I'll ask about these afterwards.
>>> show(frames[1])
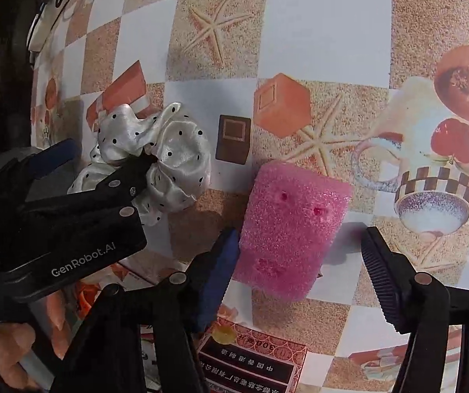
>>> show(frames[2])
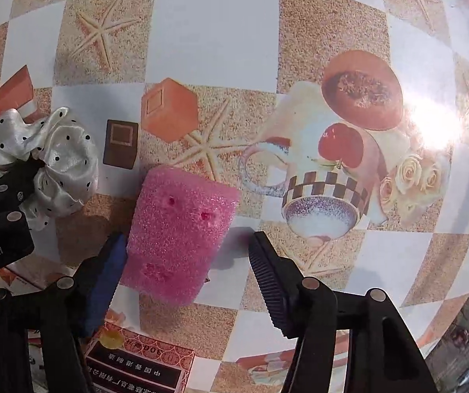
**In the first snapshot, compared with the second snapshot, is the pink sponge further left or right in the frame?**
right

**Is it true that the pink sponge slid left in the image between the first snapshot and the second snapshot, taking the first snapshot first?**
yes

